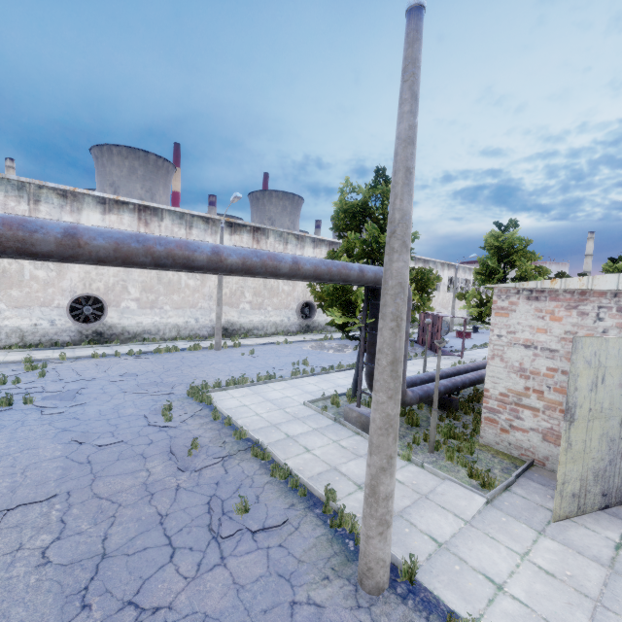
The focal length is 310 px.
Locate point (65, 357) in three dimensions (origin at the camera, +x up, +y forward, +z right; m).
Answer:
(-2.49, 16.78, -13.24)

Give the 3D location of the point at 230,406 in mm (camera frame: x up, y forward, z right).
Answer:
(-3631, 11797, -3041)

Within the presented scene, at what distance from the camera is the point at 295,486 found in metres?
7.18

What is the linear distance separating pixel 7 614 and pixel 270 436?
6114mm

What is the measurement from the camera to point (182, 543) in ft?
18.0

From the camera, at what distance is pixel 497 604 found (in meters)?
4.70

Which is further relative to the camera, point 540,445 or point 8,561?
point 540,445

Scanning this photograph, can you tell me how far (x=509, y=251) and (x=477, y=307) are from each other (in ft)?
15.0

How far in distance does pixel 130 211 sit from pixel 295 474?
2178 cm

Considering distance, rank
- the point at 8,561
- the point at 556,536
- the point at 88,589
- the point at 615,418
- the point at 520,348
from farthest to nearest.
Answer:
the point at 520,348 → the point at 615,418 → the point at 556,536 → the point at 8,561 → the point at 88,589

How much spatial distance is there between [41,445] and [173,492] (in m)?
4.53

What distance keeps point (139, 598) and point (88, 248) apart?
5.20 meters

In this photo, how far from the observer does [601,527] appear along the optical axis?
6.49 meters

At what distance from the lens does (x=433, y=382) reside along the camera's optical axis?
39.6ft

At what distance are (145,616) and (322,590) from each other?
2497 mm

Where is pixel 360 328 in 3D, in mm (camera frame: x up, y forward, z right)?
(-661, 12086, 1907)

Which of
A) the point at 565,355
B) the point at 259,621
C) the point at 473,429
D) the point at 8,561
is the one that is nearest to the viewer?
the point at 259,621

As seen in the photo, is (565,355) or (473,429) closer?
(565,355)

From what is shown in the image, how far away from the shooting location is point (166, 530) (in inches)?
227

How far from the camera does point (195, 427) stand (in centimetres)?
996

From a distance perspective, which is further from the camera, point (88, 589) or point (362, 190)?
point (362, 190)

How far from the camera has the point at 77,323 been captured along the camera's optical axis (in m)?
19.8

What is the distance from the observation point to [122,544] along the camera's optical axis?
17.7 feet
